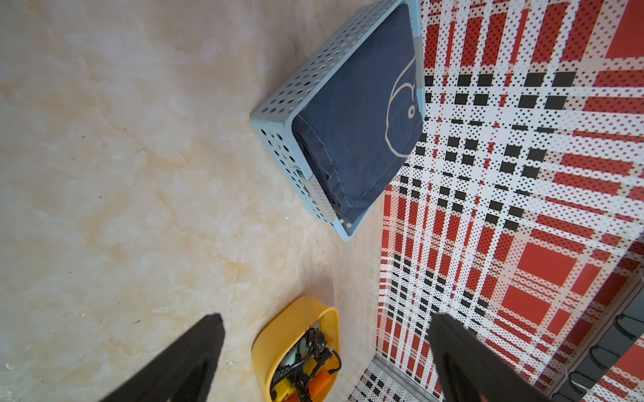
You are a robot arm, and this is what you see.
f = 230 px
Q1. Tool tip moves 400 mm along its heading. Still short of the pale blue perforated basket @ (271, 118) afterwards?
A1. no

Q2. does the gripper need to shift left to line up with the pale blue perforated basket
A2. yes

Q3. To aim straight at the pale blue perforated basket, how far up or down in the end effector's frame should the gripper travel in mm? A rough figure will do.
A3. I'd say 53 mm up.

